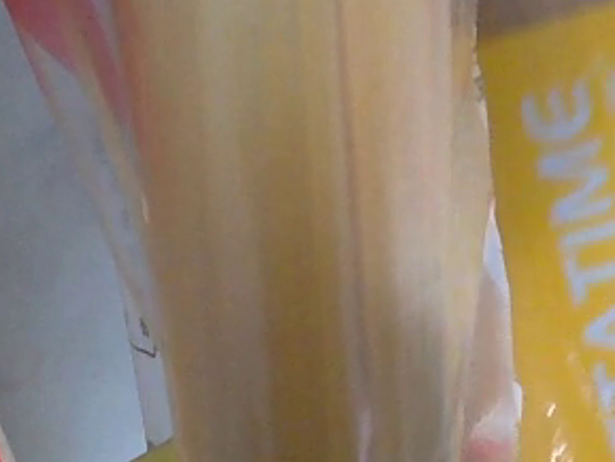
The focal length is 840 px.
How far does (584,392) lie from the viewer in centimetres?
20.8

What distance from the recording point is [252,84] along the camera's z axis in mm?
52

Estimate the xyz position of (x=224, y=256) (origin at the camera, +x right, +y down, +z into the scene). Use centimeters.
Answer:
(-0.5, 0.2, 5.4)

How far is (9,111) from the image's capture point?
0.20m

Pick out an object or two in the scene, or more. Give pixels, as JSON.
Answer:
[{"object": "red-ended clear spaghetti pack", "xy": [290, 94]}]

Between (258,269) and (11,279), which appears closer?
(258,269)

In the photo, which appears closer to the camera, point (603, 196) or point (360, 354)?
point (360, 354)

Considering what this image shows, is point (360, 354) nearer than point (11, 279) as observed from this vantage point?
Yes

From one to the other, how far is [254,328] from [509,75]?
152 millimetres

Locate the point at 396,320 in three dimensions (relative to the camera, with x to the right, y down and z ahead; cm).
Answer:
(0.6, 0.6, 5.7)

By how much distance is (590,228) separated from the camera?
199 mm

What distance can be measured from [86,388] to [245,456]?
0.533 ft

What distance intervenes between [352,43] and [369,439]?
0.03m

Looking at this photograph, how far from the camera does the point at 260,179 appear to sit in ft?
0.17

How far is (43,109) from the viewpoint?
19.8cm

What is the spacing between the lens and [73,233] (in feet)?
0.67

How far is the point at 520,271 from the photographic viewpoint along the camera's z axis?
0.670 ft
